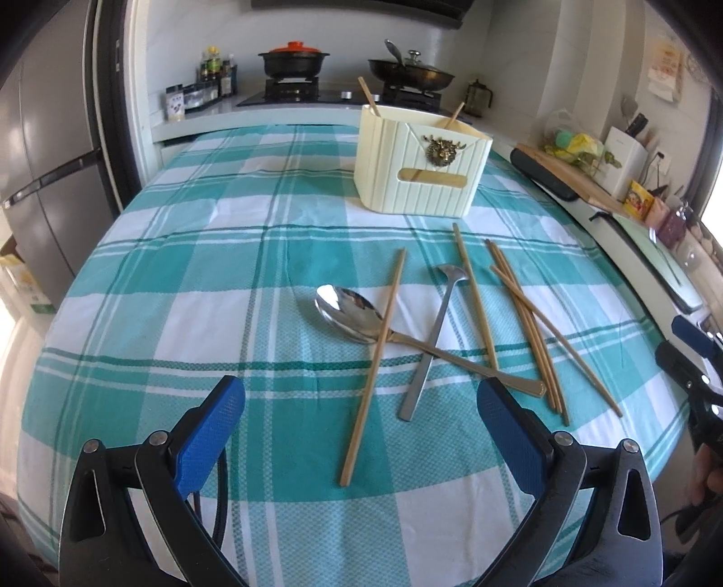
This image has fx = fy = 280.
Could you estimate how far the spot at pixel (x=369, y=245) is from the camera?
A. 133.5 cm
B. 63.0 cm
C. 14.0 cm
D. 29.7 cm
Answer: D
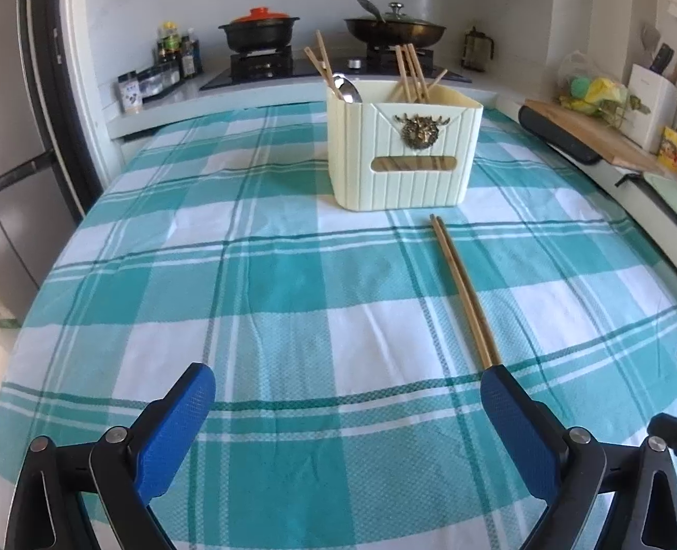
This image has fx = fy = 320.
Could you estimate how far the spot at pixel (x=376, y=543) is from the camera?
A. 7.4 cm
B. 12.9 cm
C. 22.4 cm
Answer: B
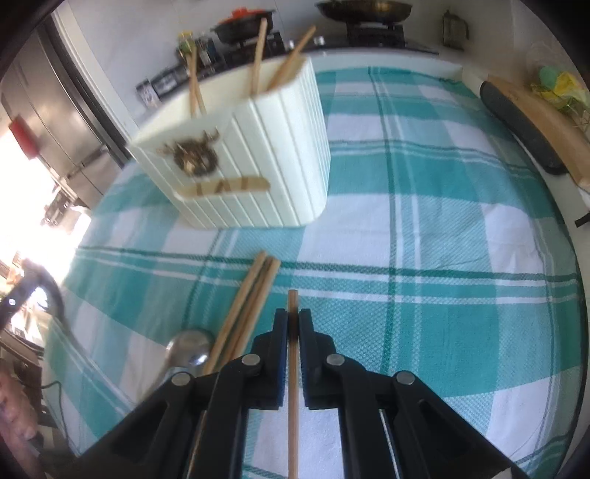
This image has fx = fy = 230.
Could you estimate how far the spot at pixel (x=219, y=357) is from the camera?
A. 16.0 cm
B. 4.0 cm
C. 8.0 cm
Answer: A
